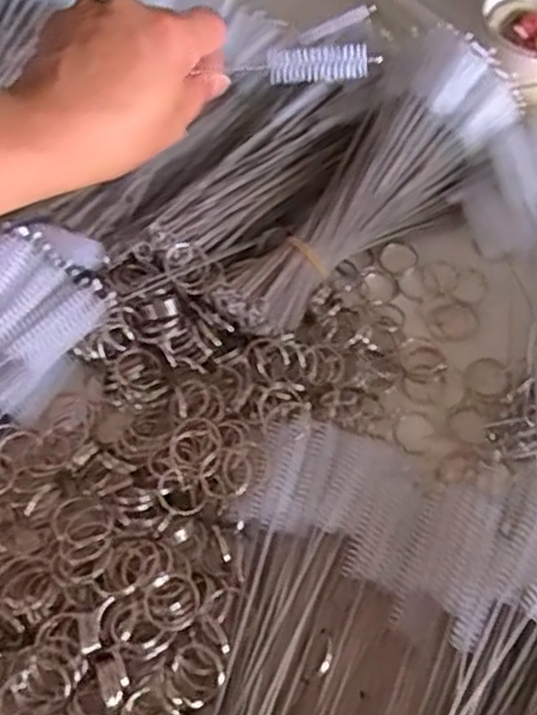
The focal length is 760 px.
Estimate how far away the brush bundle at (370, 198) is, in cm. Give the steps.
Edges: (478, 48), (257, 329)
True span ≈ 20.8 cm
Apparent span = √((478 − 257)² + (329 − 48)²) = 357 px
Distance from the camera = focal length × true span ÷ apparent span = 760 × 20.8 ÷ 357 = 44.3 cm
